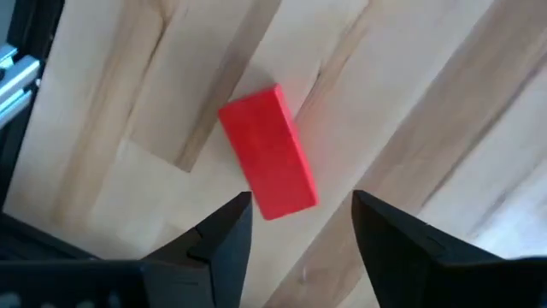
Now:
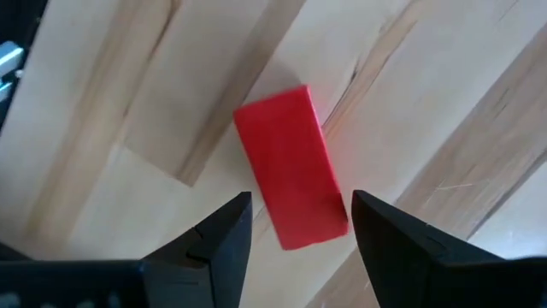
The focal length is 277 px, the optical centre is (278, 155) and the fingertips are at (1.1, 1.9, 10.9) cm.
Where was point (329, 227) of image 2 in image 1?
[302, 199]
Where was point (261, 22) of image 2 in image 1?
[238, 35]
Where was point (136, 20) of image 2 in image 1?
[134, 34]
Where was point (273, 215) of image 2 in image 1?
[256, 192]
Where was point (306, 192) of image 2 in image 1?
[281, 173]
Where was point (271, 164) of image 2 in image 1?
[252, 152]
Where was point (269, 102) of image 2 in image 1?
[249, 101]
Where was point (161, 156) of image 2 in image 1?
[162, 146]
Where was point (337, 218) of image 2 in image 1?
[307, 192]
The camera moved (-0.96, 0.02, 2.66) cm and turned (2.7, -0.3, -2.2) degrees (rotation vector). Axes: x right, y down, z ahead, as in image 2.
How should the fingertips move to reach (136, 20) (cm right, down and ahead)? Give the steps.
Same point in image 1: (134, 34)
Lens distortion: small
Corrected for the turn = (134, 34) rotated by (-2.7, 0.3, 2.2) degrees = (143, 44)
Shift in y = 44 - 20 = 24 px
Pixels from centre = 44 - 155 = -111 px
Depth = (focal length * move down - pixels from centre * move ahead) / shift = (277 * 0.02 - (-111) * 2.66) / 24 = (5.54 - (-295.26)) / 24 = 300.8 / 24 = 12.5 cm
Right of the camera = (x - centre x) * depth / focal length = (136 - 278) * 12.5 / 277 = -6.4 cm
Down from the camera = (y - centre y) * depth / focal length = (20 - 155) * 12.5 / 277 = -6.1 cm
From the fingertips = (right, down, depth) - fingertips = (-6.4, -6.1, 12.5) - (1.1, 1.9, 10.9) = (-7.5, -8.0, 1.6) cm
Between the fingers? no
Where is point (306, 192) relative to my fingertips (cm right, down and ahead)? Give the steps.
Same point in image 1: (281, 173)
Lens distortion: small
Corrected for the turn = (281, 173) rotated by (-2.7, 0.3, 2.2) degrees = (282, 186)
Shift in x = 282 - 306 = -24 px
Pixels from centre = 282 - 278 = 4 px
Depth = (focal length * move right - pixels from centre * move ahead) / shift = (277 * (-0.96) - 4 * 2.66) / (-24) = (-265.92 - 10.64) / (-24) = -276.56 / (-24) = 11.5 cm
Right of the camera = (x - centre x) * depth / focal length = (306 - 278) * 11.5 / 277 = 1.2 cm
Down from the camera = (y - centre y) * depth / focal length = (192 - 155) * 11.5 / 277 = 1.5 cm
From the fingertips = (right, down, depth) - fingertips = (1.2, 1.5, 11.5) - (1.1, 1.9, 10.9) = (0.1, -0.4, 0.6) cm
Between the fingers? maybe
